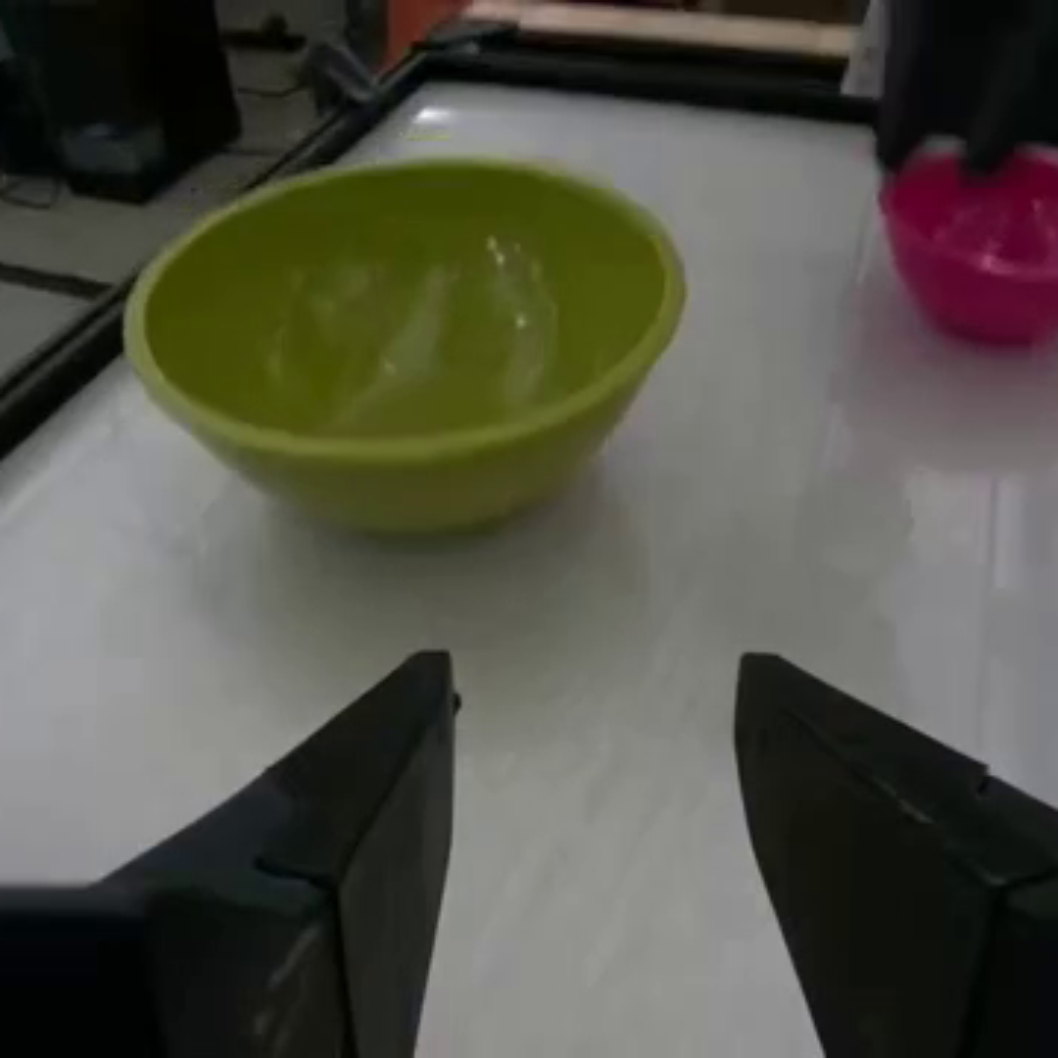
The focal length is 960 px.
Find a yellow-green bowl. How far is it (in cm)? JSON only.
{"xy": [404, 336], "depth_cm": 38.6}
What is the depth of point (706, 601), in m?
0.328
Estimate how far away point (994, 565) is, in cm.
33.6
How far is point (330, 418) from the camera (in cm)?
37.3
